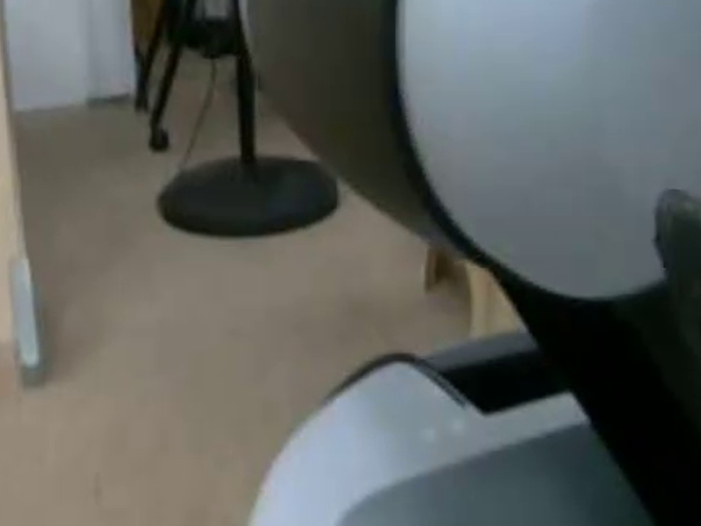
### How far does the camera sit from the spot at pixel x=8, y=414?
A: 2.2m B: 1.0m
B

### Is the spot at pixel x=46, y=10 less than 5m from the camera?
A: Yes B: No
A

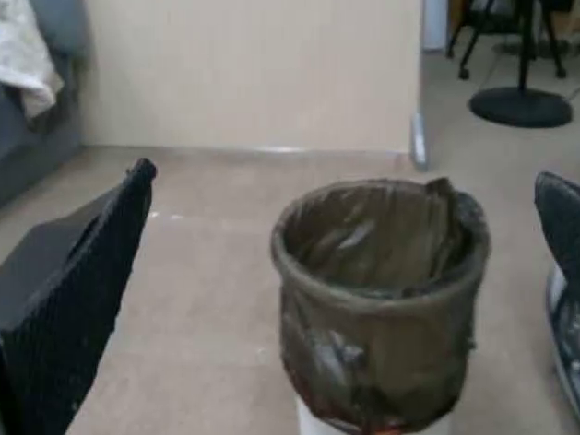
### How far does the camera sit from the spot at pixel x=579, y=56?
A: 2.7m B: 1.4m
A

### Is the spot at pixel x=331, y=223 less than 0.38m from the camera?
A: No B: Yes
A

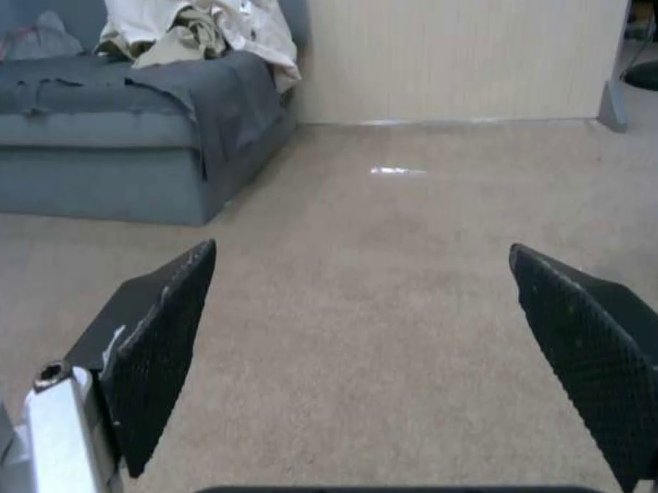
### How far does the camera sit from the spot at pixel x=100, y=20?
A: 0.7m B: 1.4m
B

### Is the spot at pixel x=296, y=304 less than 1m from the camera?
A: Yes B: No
A

